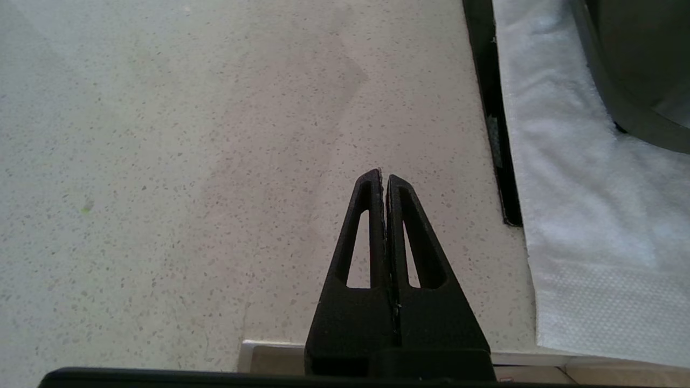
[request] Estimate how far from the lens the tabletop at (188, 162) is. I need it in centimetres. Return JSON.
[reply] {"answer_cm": 33.6}
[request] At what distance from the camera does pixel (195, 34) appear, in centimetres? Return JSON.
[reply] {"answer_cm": 43.5}
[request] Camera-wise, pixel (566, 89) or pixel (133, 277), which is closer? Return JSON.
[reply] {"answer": "pixel (133, 277)"}
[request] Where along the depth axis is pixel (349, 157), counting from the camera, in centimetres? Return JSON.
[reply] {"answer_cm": 33.4}
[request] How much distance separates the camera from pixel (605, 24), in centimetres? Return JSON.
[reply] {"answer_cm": 36.1}
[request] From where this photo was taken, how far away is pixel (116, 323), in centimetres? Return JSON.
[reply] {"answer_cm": 26.4}
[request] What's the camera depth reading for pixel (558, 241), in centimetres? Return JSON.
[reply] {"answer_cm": 29.4}
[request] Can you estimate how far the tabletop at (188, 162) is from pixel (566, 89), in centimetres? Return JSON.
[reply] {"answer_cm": 38.9}
